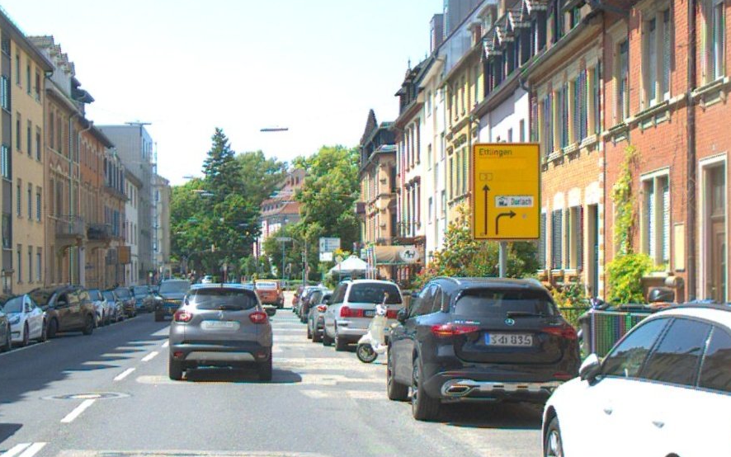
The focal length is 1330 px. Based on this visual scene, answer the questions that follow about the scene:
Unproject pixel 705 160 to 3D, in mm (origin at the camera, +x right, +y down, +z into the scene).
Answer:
(6335, -1195, 25755)

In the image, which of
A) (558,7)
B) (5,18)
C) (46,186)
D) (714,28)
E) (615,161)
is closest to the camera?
(714,28)

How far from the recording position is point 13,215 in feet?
184

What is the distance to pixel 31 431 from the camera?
47.6 ft

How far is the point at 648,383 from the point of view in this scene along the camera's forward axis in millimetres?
8061

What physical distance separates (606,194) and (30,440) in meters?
21.9

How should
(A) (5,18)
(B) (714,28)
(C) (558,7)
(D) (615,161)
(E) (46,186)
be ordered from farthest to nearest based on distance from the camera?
(E) (46,186) → (A) (5,18) → (C) (558,7) → (D) (615,161) → (B) (714,28)

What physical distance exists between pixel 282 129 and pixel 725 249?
129 ft

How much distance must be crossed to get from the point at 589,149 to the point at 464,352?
20769 mm

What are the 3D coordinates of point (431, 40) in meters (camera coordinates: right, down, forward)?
(3.50, -9.61, 72.76)

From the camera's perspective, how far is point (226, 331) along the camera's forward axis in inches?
842

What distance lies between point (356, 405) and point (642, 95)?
1410 centimetres

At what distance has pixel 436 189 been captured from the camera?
70.0 m

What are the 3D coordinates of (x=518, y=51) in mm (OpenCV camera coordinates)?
(5233, -5821, 47103)

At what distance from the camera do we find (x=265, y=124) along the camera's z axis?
206 feet

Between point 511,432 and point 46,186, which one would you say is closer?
point 511,432

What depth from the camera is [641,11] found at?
1171 inches

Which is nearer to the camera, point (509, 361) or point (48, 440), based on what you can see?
point (48, 440)

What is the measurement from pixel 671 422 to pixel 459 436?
23.3ft

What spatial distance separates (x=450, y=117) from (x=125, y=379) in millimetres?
42307

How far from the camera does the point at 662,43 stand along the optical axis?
28.6 m

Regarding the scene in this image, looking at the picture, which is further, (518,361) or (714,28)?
(714,28)

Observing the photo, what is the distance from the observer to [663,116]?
91.7 ft
